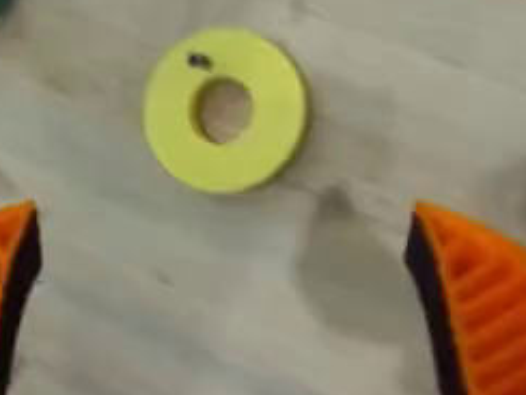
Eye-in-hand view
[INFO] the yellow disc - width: 9 centimeters
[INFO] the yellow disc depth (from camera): 42 centimeters
